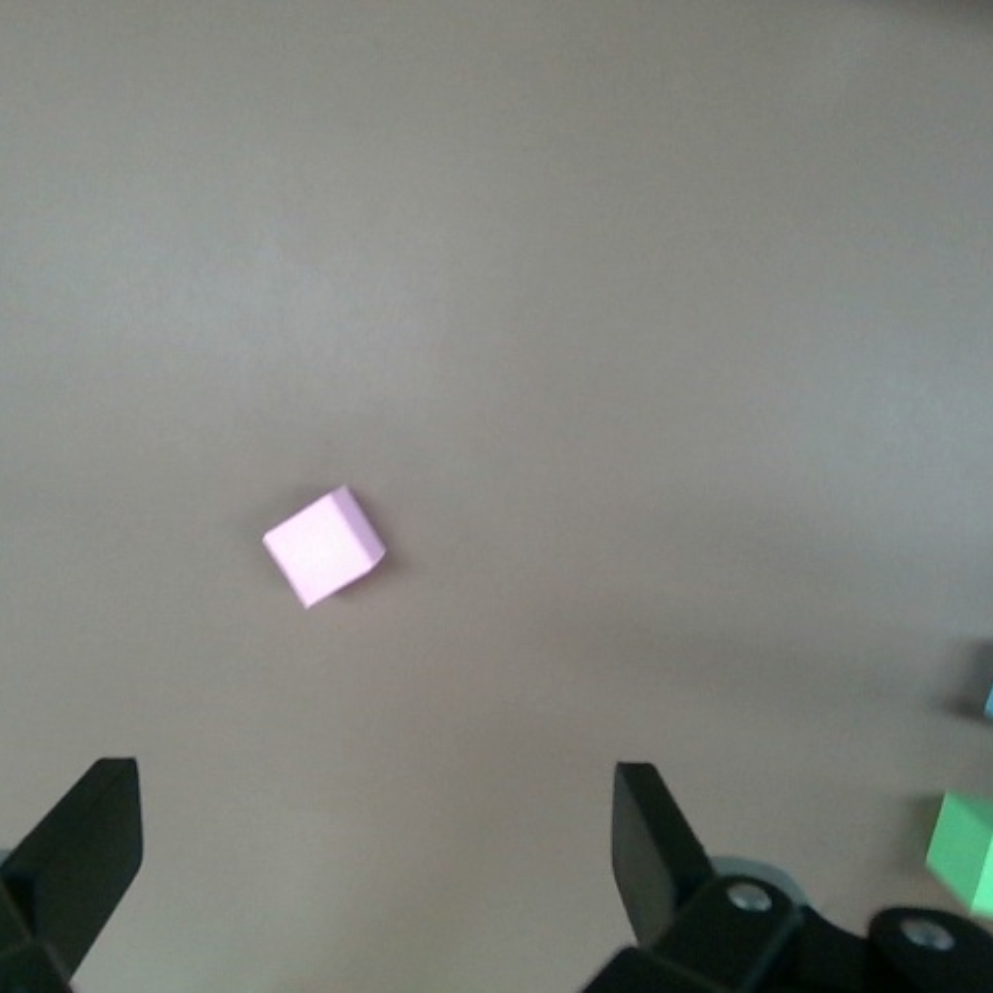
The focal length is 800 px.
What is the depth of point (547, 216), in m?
0.595
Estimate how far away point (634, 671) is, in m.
0.633
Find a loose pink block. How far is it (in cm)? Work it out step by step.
Pixel: (323, 547)
Edge pixels: (284, 574), (369, 519)
Size in pixels = √((369 − 284)² + (574 − 519)²) = 101 px
True size ≈ 7.8 cm
Distance from the camera = focal length × true size ÷ size in pixels = 800 × 7.8 ÷ 101 = 61.8 cm
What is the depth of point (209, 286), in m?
0.628
